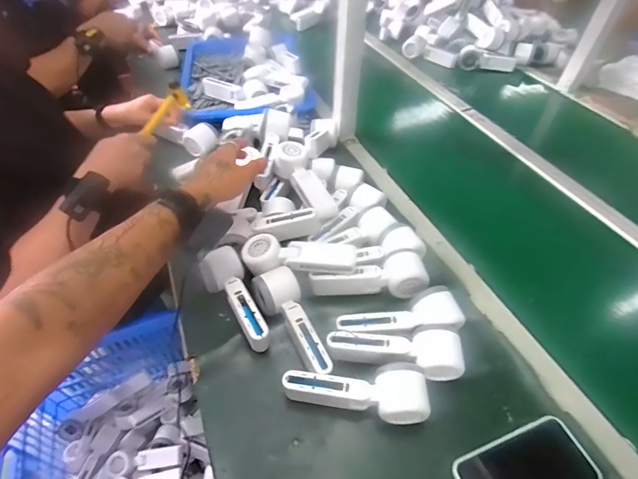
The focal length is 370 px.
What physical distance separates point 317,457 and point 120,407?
0.714 metres

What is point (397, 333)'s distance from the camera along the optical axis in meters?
0.467

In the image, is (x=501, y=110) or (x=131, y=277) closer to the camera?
(x=131, y=277)

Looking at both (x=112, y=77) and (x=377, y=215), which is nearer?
(x=377, y=215)

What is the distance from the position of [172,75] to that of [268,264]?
76.4cm

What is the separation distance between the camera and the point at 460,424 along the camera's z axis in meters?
0.426

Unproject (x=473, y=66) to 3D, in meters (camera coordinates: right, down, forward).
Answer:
(0.440, -0.493, 1.044)

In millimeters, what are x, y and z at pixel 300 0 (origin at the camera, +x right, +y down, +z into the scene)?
(-65, -845, 1299)

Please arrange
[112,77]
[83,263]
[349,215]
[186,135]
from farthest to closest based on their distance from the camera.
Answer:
[112,77]
[186,135]
[349,215]
[83,263]

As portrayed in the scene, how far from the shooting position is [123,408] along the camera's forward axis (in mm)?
905

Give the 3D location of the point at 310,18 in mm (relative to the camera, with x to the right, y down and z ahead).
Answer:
(-31, -761, 1263)

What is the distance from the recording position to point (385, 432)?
16.73 inches

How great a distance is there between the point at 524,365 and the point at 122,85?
49.39 inches

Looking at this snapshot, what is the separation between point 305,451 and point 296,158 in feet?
1.437

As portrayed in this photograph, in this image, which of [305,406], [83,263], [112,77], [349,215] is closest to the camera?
[83,263]

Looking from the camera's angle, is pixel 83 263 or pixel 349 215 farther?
pixel 349 215

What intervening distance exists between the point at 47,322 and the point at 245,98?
2.194 feet

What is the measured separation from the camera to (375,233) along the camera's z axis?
580 mm

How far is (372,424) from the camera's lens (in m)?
0.432

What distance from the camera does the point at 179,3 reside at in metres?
1.212

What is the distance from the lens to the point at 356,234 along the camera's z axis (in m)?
0.572

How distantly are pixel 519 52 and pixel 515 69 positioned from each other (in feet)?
0.156

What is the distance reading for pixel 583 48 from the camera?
36.71 inches
